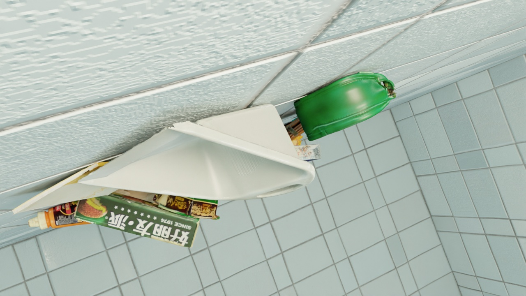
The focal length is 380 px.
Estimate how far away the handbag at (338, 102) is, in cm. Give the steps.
Edges: (299, 121), (393, 83)
Actual size ≈ 15.3 cm
Size in the image = √((393 - 299)² + (121 - 83)²) = 101 px
Depth = focal length × actual size / size in the image = 380 × 15.3 / 101 = 57.6 cm
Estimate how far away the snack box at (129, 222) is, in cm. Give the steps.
Edges: (78, 201), (196, 232)
Actual size ≈ 25.7 cm
Size in the image = √((196 - 78)² + (232 - 201)²) = 122 px
Depth = focal length × actual size / size in the image = 380 × 25.7 / 122 = 80.0 cm
